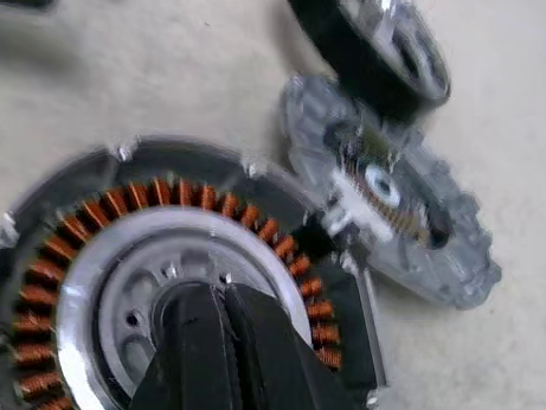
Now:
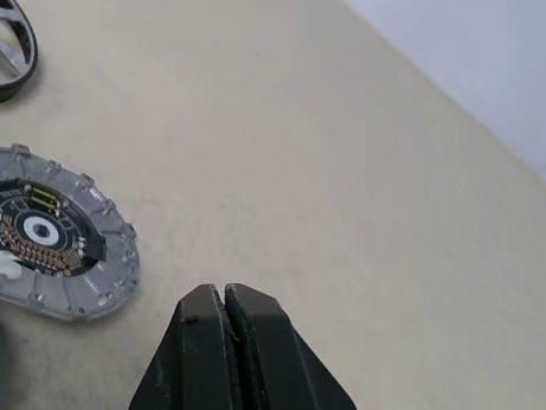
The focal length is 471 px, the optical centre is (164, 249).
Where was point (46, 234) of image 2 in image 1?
[388, 190]
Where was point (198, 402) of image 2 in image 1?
on the gripper
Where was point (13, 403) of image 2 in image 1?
hidden
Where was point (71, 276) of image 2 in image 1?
[430, 249]
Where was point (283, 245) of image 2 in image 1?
out of view
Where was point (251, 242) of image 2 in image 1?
out of view
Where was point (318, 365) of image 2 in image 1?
on the gripper
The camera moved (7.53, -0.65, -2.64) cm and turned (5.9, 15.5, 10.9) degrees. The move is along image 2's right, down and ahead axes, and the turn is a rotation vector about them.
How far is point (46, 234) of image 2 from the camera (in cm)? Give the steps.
Same point in image 1: (388, 190)
Lens distortion: small
Without the rotation = (388, 190) rotated by (-5.9, -15.5, -10.9) degrees = (237, 216)
Parallax in x = 237 - 46 = 191 px
Pixels from centre = 237 - 164 = 73 px
Depth = (focal length * move right - pixels from centre * move ahead) / parallax = (471 * 7.53 - 73 * (-2.64)) / 191 = (3546.63 - (-192.72)) / 191 = 3739.35 / 191 = 19.6 cm
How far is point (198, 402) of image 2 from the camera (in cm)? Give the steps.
Same point in image 1: it moves with the camera, so can't triangulate
Estimated depth: about 6.1 cm
